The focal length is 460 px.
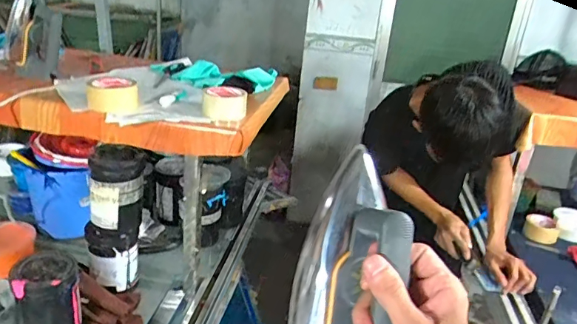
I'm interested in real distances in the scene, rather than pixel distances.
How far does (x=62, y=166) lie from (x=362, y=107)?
62.85 inches

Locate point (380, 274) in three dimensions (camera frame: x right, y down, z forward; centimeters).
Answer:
(7.0, 8.6, 34.8)

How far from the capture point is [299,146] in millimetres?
2466

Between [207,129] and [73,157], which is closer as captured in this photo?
[207,129]

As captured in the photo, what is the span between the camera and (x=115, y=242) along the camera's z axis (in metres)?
0.96

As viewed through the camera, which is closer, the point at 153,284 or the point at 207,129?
the point at 207,129

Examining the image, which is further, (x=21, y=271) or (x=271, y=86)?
(x=271, y=86)

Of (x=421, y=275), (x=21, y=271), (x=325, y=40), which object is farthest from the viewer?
(x=325, y=40)

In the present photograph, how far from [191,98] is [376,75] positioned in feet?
4.55

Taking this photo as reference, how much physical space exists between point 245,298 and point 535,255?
110.8cm

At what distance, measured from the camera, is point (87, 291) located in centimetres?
93.5

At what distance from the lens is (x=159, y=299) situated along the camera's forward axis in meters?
1.07

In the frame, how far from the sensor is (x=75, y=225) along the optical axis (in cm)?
109.6

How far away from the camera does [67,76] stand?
1.07m

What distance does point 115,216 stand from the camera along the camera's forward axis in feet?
3.03

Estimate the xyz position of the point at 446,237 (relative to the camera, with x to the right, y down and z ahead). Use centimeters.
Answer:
(41.7, 20.0, 120.6)

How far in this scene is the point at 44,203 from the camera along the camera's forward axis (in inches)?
41.89

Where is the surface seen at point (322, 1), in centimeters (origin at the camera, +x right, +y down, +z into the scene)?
(17.1, -79.4, 226.4)

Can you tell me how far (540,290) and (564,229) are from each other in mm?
350

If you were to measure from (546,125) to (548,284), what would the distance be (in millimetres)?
404

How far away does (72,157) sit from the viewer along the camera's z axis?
106.2 centimetres

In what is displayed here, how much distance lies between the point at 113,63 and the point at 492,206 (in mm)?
1178

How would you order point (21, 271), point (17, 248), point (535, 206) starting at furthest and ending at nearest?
point (535, 206) → point (17, 248) → point (21, 271)
